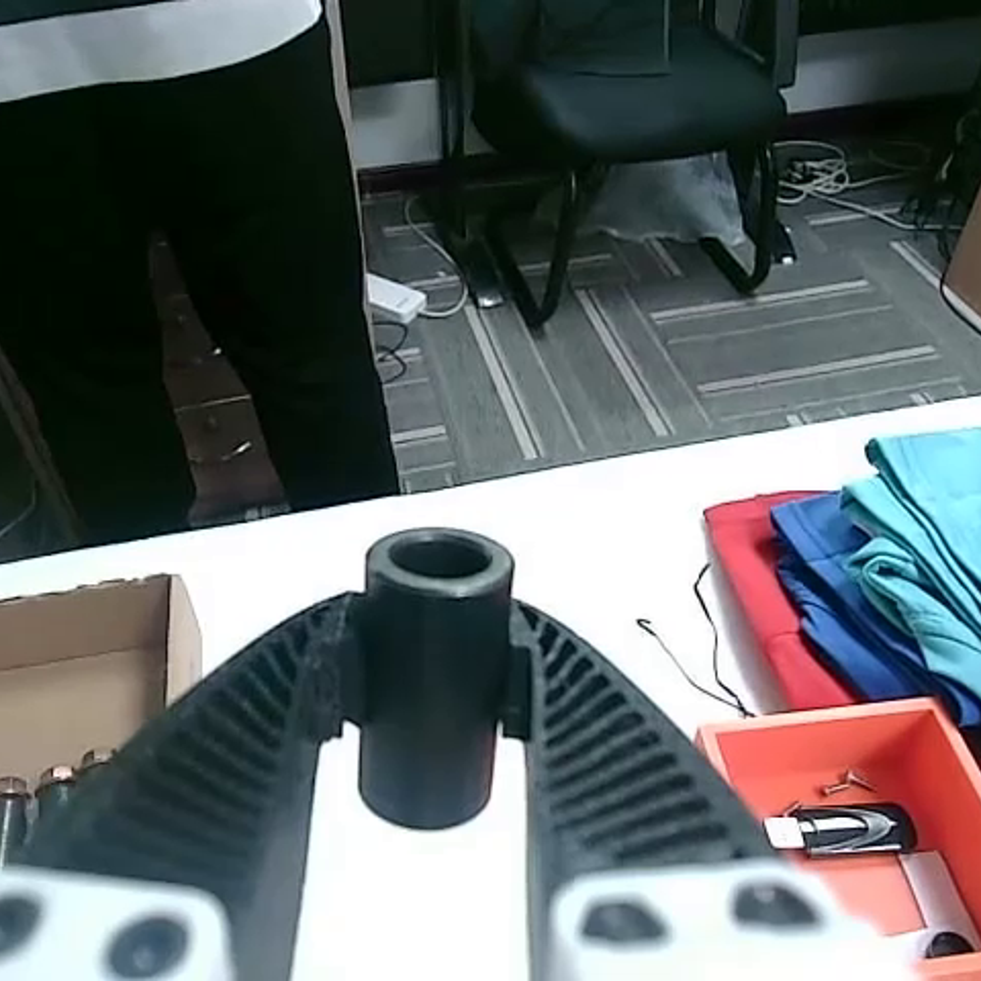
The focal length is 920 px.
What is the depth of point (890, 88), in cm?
206.8
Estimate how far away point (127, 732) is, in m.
0.433
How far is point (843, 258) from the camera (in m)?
1.801
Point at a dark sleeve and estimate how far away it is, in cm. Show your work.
Location: (438, 697)
Edge pixels: (365, 674), (508, 683)
Span in the image = sqrt((508 - 365)^2 + (683 - 674)^2) = 143 px
Real span: about 2.2 cm
Depth = focal length * real span / span in the image = 920 * 2.2 / 143 = 14.2 cm
